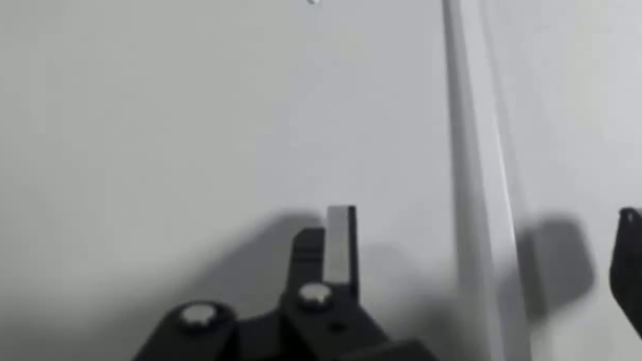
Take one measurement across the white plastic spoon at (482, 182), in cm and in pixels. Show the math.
Real size ≈ 1.2 cm
Endpoints: (456, 186), (506, 179)
Size in the image = √((506 − 456)² + (186 − 179)²) = 50 px
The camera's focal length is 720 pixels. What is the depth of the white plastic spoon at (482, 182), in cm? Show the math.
Depth = focal length × real size ÷ size in the image = 720 × 1.2 ÷ 50 = 17.3 cm
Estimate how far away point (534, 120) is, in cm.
17.4
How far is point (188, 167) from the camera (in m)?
0.17
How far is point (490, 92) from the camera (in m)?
0.17
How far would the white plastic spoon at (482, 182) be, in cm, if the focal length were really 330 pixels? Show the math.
Depth = focal length × real size ÷ size in the image = 330 × 1.2 ÷ 50 = 7.9 cm
